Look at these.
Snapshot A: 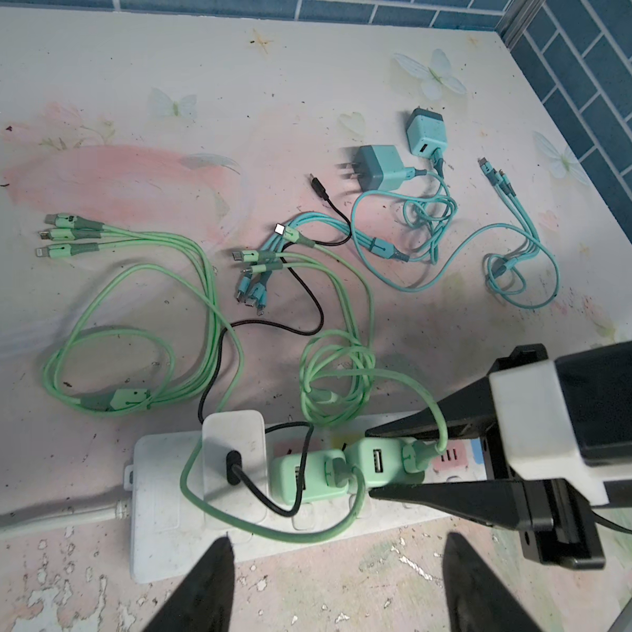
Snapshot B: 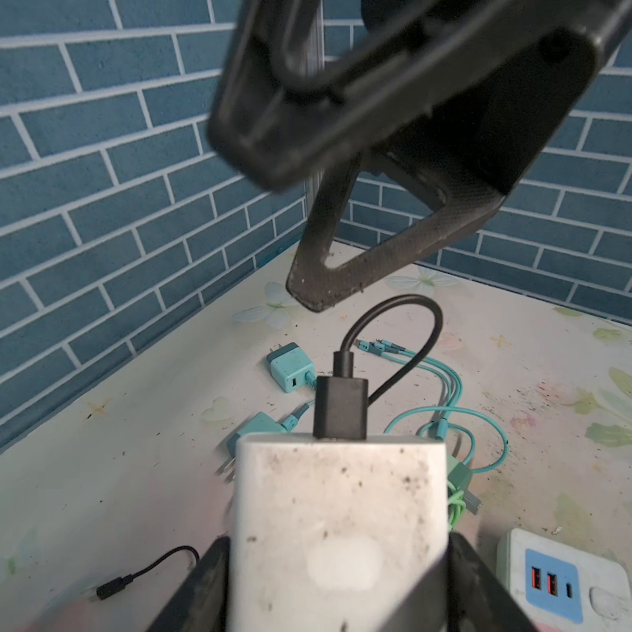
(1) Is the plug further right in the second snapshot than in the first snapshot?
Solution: no
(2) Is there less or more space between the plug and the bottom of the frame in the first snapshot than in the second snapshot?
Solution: more
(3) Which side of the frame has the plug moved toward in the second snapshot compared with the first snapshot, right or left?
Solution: left
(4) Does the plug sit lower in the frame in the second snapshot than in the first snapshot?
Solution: yes
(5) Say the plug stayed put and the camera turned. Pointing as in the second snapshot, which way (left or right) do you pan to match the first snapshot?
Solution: left
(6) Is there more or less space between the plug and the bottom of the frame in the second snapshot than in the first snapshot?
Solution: less
